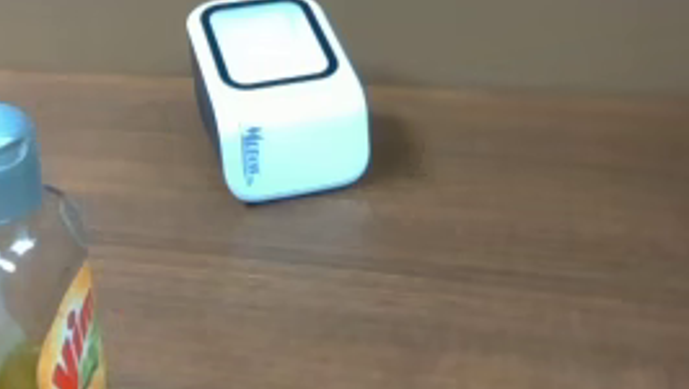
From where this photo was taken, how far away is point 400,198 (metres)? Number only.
0.498

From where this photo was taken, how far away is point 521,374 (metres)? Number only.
0.375

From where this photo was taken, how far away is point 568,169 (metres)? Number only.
0.522

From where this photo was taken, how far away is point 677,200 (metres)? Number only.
0.492

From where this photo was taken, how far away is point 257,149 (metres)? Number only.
0.474

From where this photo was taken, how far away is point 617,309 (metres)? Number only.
0.413

